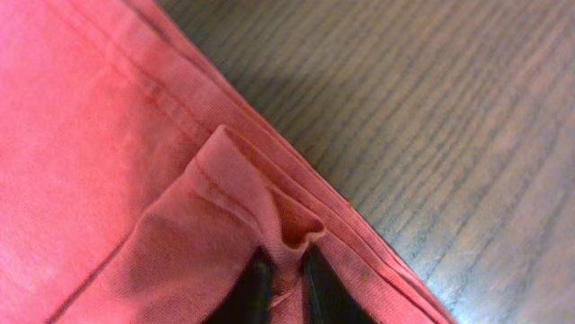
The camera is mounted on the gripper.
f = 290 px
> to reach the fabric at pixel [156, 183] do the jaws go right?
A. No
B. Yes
A. No
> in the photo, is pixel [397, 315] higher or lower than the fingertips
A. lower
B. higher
A. lower
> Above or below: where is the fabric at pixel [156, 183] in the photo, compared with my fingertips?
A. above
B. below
A. above
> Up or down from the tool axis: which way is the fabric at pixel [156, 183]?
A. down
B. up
B. up
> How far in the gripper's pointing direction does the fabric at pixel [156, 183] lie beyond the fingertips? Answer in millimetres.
17 millimetres
